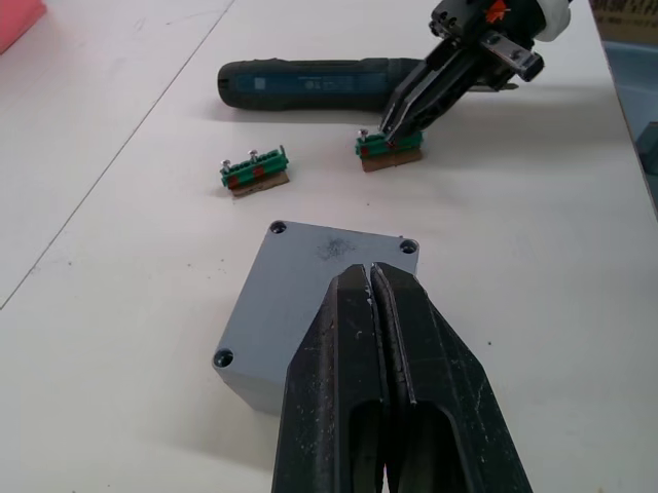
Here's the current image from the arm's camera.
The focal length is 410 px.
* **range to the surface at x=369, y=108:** 12.6 inches
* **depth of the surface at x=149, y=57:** 16.6 inches
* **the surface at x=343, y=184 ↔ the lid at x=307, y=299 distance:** 5.4 inches
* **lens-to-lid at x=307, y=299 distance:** 6.6 inches
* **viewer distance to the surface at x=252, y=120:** 13.3 inches
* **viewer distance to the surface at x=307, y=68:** 12.3 inches
